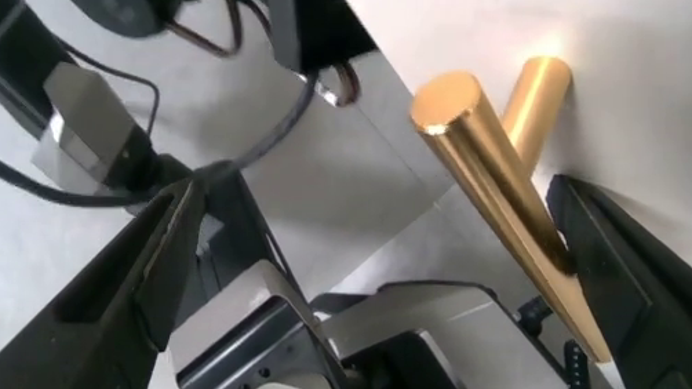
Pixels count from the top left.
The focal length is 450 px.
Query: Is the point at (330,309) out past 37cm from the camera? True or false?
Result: true
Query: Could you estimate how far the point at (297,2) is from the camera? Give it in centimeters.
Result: 14.2cm
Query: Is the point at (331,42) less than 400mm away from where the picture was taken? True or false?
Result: true
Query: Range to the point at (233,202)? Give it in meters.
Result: 0.553m
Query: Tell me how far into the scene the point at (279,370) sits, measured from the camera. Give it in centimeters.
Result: 42.6cm
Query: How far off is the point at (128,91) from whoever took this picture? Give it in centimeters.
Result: 60.4cm
